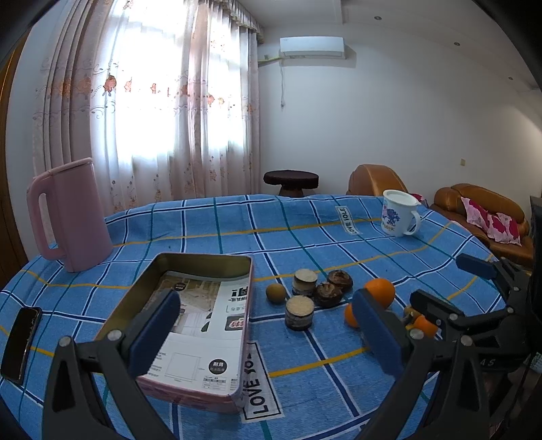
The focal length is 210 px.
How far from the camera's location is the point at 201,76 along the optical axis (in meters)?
1.240

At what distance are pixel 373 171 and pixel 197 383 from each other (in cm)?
162.8

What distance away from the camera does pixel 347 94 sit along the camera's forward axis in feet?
6.483

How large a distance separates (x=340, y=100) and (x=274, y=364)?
8.886ft

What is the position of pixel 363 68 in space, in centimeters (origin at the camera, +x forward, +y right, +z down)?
(174.6, 121.6, -201.5)

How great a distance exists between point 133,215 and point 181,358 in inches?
15.34

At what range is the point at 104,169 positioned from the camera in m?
0.788

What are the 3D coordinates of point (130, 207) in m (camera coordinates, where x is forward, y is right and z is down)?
(1.013, -0.775, -0.139)

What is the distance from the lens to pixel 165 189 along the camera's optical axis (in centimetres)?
125.3

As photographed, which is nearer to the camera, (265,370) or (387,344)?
(387,344)

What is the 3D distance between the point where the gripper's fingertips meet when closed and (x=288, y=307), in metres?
0.108

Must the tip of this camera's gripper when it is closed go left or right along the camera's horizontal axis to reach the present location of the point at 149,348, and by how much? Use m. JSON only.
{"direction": "left", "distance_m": 0.049}

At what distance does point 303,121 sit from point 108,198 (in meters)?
2.287

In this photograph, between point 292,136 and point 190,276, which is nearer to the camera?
point 190,276

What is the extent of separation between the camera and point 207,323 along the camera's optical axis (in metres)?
0.228

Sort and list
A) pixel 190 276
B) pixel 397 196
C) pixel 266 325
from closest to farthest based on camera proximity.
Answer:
1. pixel 266 325
2. pixel 190 276
3. pixel 397 196

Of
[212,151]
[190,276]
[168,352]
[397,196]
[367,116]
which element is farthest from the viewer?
[367,116]

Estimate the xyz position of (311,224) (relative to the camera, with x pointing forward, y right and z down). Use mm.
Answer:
(479, 109, -17)

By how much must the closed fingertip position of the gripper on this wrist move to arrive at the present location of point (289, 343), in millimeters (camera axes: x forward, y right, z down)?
(75, 27, 90)

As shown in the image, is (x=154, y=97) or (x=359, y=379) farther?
(x=154, y=97)

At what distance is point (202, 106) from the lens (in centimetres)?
137.3

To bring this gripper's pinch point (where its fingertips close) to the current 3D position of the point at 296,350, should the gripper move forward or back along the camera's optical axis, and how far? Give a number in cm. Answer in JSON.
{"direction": "forward", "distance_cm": 6.5}

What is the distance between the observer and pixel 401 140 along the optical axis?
198.1 cm

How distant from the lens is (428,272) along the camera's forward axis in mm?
302

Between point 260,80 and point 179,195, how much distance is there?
1.977 metres

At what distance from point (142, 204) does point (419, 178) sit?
2964 millimetres

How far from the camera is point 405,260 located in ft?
1.121
